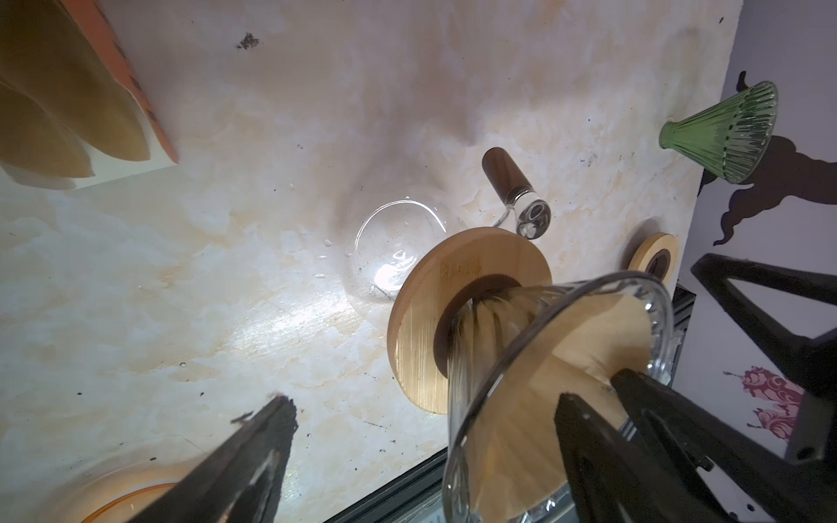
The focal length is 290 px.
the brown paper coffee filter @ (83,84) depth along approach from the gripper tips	6.9 cm.
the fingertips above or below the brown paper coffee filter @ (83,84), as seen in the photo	Below.
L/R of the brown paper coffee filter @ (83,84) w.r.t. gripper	Left.
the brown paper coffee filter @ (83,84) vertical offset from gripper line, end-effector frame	9.0 cm up.
